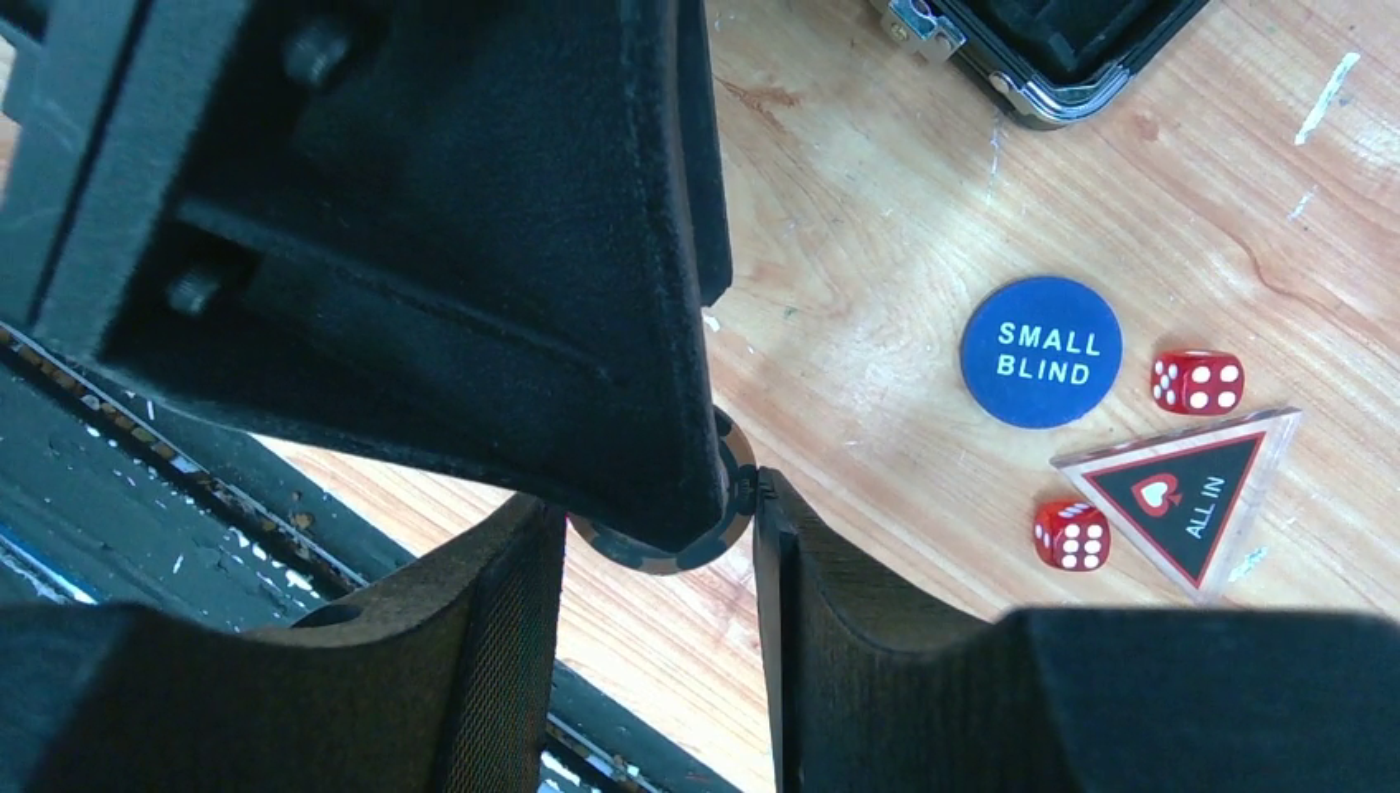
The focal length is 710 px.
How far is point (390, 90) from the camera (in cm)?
6.7
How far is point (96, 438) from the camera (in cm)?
27.1
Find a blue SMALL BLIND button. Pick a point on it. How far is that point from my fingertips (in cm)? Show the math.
Where the fingertips would meet: pixel (665, 486), depth ≈ 14.9 cm
Blue SMALL BLIND button: pixel (1040, 351), depth ≈ 22.0 cm
Ahead = object depth − fingertip depth = 22.0 − 14.9 = 7.1 cm
Right of the fingertips ≈ 11.4 cm
Down from the fingertips ≈ -3.2 cm
Distance = √(ahead² + right² + down²) = √(7.1² + 11.4² + (-3.2)²) = 13.8 cm
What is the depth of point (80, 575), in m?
0.284
